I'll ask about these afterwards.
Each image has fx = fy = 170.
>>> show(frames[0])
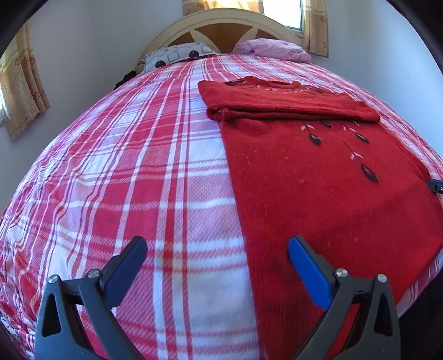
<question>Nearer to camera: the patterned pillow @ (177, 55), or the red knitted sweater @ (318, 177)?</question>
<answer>the red knitted sweater</answer>
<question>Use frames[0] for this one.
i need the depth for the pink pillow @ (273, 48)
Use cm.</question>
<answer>92.1 cm</answer>
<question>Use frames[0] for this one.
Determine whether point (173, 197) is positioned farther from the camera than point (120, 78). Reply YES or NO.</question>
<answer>NO</answer>
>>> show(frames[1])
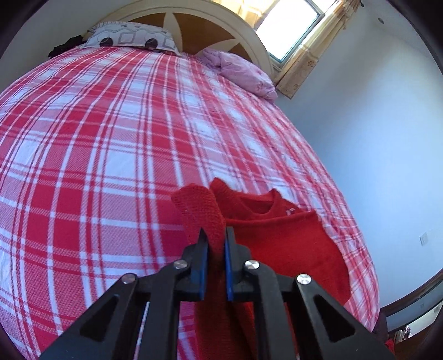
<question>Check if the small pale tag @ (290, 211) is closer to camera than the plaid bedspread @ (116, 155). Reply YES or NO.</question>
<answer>NO</answer>
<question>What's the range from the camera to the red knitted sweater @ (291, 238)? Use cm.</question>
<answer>26.6 cm</answer>
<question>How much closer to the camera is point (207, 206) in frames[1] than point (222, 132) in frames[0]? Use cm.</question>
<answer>7.5 cm</answer>
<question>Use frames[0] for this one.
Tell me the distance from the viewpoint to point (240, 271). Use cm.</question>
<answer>10.4 cm</answer>
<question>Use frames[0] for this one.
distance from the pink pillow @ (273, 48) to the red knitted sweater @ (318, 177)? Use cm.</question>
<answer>137.6 cm</answer>
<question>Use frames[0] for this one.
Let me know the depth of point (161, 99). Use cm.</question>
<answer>36.1 cm</answer>
